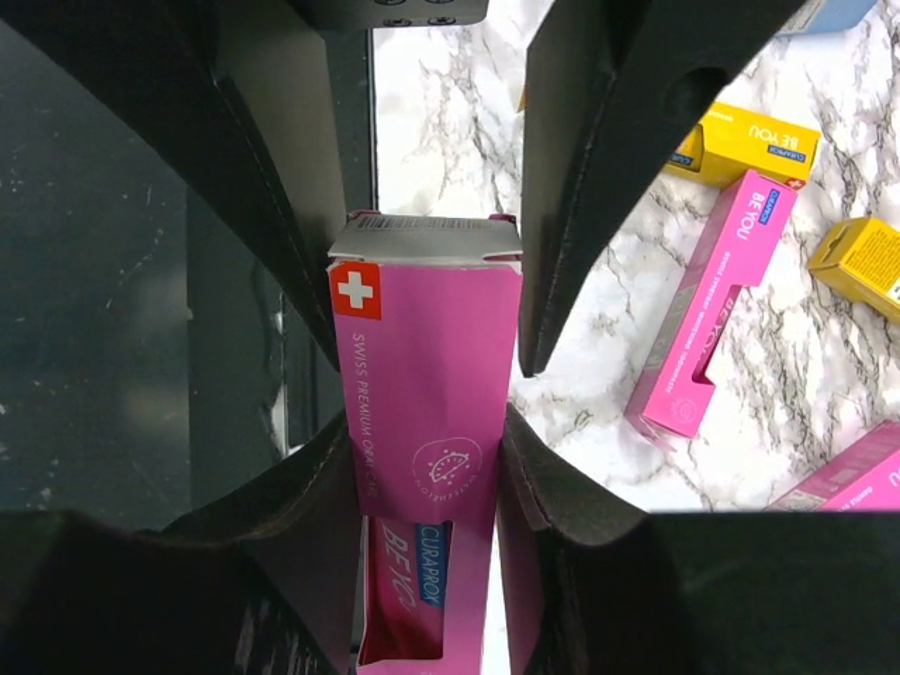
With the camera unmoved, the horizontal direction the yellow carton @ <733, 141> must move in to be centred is left.
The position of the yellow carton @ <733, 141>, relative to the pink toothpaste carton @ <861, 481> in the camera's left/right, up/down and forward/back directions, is 6.2 cm left, 19.5 cm up and 1.8 cm forward.
